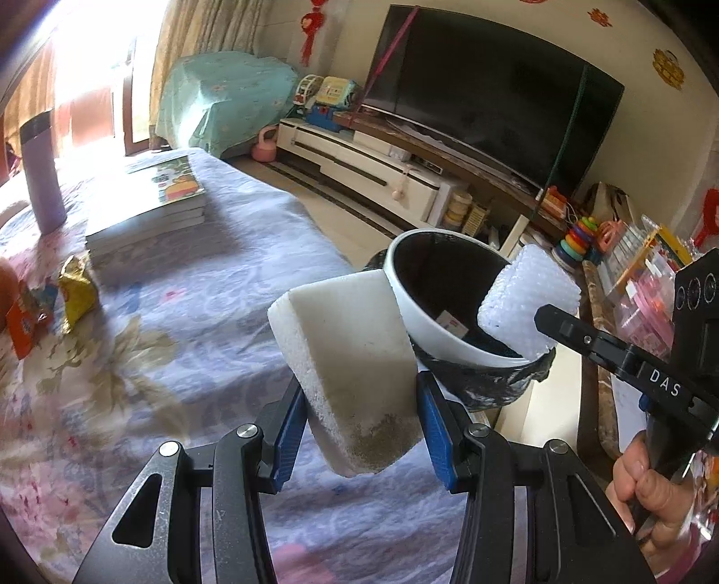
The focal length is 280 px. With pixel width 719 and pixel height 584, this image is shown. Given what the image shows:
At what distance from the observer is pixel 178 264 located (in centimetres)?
21.2

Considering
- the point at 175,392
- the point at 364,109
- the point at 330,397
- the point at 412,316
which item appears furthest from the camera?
the point at 364,109

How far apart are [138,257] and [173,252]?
4.1 centimetres

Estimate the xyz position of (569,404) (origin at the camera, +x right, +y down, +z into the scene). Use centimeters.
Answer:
(45.1, 20.5, 47.0)

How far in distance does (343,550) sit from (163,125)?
221.5 centimetres

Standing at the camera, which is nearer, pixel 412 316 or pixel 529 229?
pixel 412 316

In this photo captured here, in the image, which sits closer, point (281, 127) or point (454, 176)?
point (454, 176)

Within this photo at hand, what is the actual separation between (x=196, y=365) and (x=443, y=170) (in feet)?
4.130

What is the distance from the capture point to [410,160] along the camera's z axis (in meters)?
1.162

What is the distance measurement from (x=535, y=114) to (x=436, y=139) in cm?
48.3

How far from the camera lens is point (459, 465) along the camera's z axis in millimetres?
73

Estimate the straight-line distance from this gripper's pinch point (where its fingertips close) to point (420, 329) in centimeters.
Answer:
11.0

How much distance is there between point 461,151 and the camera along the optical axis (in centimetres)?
104.8

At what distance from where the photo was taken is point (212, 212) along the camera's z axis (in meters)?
0.273

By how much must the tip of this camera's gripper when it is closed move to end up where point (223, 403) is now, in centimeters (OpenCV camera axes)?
(-8.4, 2.1, 1.8)

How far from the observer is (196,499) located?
2.47 inches

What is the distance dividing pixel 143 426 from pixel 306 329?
0.130 metres

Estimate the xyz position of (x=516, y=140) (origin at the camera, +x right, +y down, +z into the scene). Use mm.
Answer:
(641, -712, 889)

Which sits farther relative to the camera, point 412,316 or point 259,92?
point 259,92

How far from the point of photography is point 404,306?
0.237m

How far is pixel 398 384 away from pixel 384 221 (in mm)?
1250

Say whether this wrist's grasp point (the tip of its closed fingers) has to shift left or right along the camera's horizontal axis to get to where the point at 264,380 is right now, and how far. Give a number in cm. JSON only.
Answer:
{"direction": "left", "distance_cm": 6.2}

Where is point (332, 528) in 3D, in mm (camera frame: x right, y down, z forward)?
(-17, 118, 118)

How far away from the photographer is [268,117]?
1294 millimetres

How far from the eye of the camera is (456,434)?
83 millimetres

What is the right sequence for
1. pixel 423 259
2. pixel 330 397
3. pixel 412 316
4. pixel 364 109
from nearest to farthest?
pixel 330 397 < pixel 412 316 < pixel 423 259 < pixel 364 109

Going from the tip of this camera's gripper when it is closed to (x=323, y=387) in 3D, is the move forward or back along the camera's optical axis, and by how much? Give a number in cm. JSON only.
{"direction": "back", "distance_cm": 3.0}
